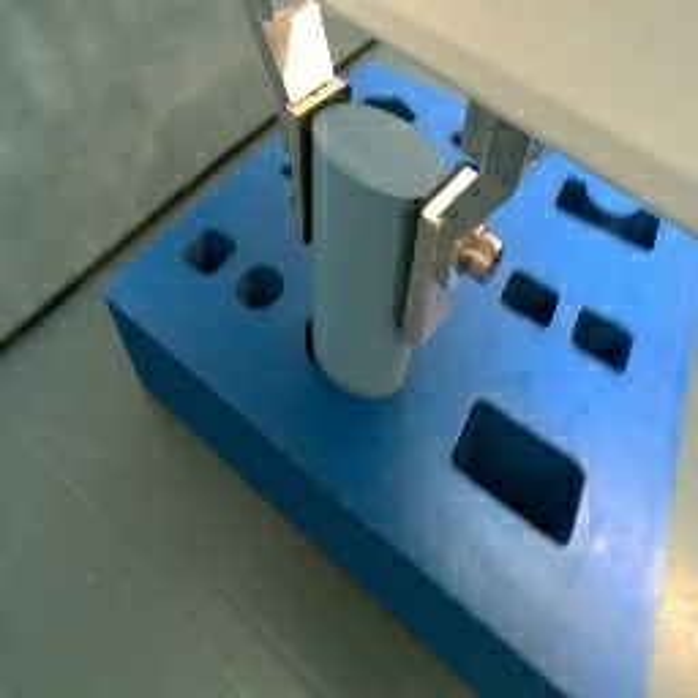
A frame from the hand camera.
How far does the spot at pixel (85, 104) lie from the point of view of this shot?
Somewhere near 26.5 centimeters.
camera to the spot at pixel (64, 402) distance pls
21.8 centimeters.
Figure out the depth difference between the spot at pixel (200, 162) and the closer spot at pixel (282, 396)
Around 15.2 centimeters, I think.
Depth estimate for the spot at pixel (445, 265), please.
Roughly 11.4 centimeters from the viewpoint.
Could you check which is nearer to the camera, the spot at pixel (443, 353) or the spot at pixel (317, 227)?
The spot at pixel (317, 227) is closer.
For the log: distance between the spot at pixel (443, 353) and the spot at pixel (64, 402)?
19.0 centimeters or so.
